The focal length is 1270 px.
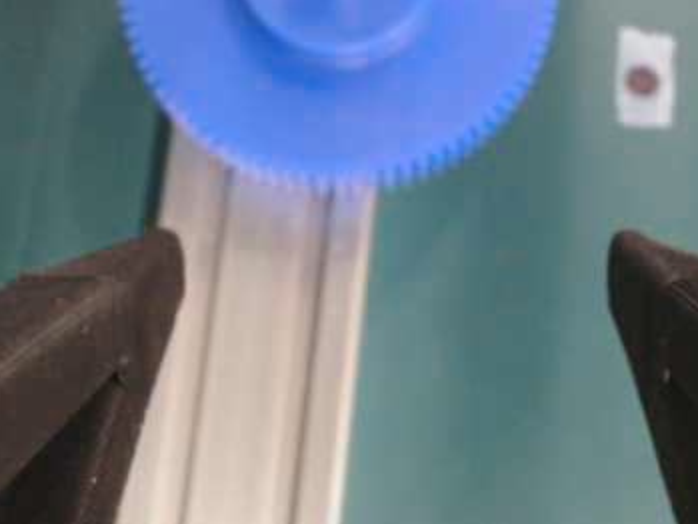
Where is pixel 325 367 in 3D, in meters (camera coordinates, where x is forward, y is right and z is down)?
(0.366, -0.007, 0.030)

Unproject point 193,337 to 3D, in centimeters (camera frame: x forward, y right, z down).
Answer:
(36.9, -4.4, 2.1)

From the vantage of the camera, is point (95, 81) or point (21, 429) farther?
point (95, 81)

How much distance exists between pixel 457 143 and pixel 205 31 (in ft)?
0.244

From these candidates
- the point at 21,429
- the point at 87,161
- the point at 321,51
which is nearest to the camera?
the point at 21,429

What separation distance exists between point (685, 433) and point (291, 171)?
211 mm

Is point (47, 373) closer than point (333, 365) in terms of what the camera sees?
Yes

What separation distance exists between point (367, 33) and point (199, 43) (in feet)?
0.152

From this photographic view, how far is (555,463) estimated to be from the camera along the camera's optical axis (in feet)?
1.209

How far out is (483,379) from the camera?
0.374 m

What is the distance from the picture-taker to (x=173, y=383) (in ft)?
1.201

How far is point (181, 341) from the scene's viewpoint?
36.9 centimetres

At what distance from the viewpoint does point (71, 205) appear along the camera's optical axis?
1.273ft

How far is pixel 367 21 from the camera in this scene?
333 millimetres

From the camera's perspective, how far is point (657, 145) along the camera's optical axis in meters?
0.388

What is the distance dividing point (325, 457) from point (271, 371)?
0.029m

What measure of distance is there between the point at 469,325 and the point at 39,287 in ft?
0.821

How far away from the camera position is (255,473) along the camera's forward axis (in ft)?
1.180

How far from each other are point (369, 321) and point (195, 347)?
5.1 centimetres

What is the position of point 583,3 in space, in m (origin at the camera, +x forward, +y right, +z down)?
(0.399, 0.074, -0.083)

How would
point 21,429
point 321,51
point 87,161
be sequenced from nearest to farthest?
point 21,429
point 321,51
point 87,161

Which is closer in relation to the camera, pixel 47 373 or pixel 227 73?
pixel 47 373

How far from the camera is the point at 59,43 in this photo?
40.0 cm
